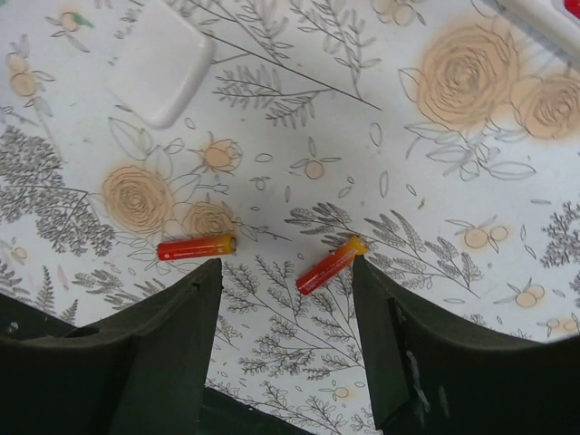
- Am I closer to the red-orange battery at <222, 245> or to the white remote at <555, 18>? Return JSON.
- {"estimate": "red-orange battery"}
